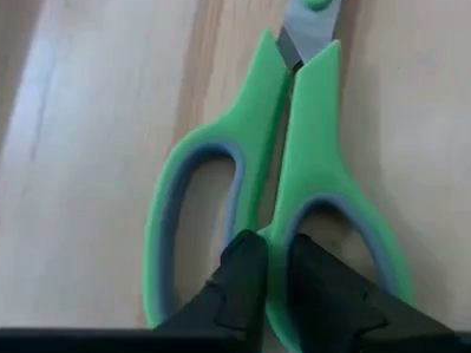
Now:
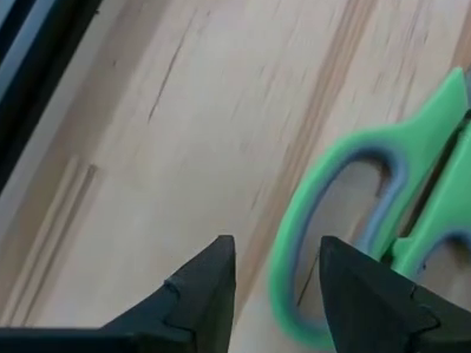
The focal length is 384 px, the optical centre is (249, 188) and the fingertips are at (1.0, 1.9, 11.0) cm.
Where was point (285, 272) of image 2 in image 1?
[154, 282]
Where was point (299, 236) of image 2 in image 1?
[162, 250]
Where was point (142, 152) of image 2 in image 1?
[31, 192]
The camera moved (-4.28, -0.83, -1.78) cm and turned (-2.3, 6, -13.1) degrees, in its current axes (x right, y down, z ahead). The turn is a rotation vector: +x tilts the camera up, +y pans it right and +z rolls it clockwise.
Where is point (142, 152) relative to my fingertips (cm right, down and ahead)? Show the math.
Same point in image 1: (31, 192)
Lens distortion: small
Without the rotation = (31, 192) rotated by (2.3, -6, 13.1) degrees = (-19, 119)
Parallax in x = -19 - 142 = -161 px
Pixels from centre = -19 - 249 = -268 px
Depth = (focal length · move right - pixels from centre · move ahead) / parallax = (384 · (-4.28) - (-268) · (-1.78)) / (-161) = (-1643.52 - 477.04) / (-161) = -2120.56 / (-161) = 13.2 cm
Right of the camera = (x - centre x) · depth / focal length = (142 - 249) · 13.2 / 384 = -3.7 cm
Down from the camera = (y - centre y) · depth / focal length = (152 - 188) · 13.2 / 384 = -1.2 cm
From the fingertips = (right, down, depth) - fingertips = (-3.7, -1.2, 13.2) - (1.0, 1.9, 11.0) = (-4.7, -3.1, 2.2) cm
Between the fingers? no
